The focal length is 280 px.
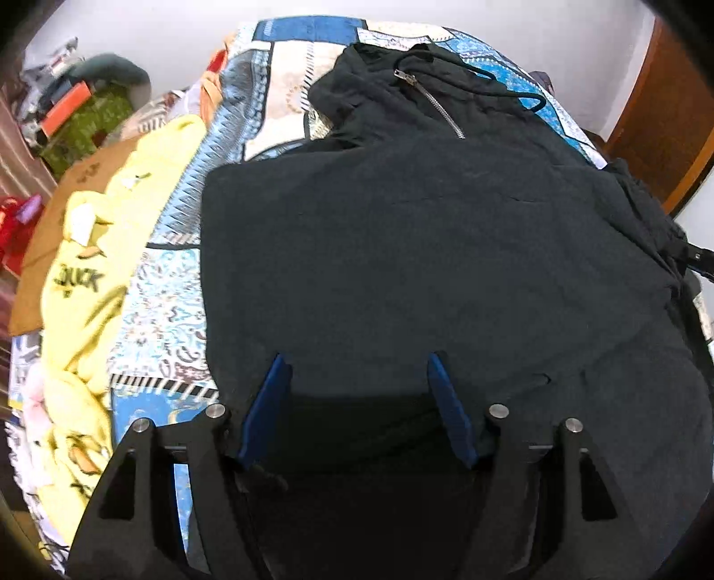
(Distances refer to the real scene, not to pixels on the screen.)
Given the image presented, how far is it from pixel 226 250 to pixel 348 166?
109 millimetres

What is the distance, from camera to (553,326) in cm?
12.3

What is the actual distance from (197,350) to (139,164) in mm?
336

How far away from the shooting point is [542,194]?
17.8 cm

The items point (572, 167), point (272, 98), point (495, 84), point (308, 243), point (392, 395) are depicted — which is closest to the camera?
point (392, 395)

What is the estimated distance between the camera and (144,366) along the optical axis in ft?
0.493

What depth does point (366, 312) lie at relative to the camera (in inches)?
5.53

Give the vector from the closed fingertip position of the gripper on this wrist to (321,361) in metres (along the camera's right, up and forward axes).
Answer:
(-0.017, -0.002, 0.000)

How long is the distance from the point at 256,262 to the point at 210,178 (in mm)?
115

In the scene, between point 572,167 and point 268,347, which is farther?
point 572,167

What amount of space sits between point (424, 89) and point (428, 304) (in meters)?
0.236

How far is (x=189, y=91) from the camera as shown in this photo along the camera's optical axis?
0.322 m

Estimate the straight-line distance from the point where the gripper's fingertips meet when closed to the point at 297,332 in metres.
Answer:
0.035

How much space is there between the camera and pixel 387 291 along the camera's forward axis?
145 millimetres

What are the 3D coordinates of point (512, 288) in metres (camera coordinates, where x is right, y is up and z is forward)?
(0.088, 0.000, 0.138)

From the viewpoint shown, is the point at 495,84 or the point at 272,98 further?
the point at 272,98

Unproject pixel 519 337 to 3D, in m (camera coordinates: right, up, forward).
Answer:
(0.083, -0.026, 0.122)

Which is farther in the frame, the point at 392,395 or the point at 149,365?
the point at 149,365

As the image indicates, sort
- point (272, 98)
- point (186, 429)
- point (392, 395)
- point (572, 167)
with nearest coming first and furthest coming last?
point (186, 429) < point (392, 395) < point (572, 167) < point (272, 98)

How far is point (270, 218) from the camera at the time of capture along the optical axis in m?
0.180

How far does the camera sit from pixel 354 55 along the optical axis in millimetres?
284

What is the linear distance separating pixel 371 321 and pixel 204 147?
1.163 ft

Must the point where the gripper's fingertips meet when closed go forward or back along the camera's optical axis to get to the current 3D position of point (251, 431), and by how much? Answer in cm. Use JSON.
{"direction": "back", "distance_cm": 6.1}

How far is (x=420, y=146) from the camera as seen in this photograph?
0.200m

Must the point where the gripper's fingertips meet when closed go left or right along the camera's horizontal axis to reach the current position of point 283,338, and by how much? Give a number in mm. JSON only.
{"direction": "left", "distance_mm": 39}

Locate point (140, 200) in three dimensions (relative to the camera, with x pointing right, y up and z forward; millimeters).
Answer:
(-270, 110, 250)

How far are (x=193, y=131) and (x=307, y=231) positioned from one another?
0.320 metres
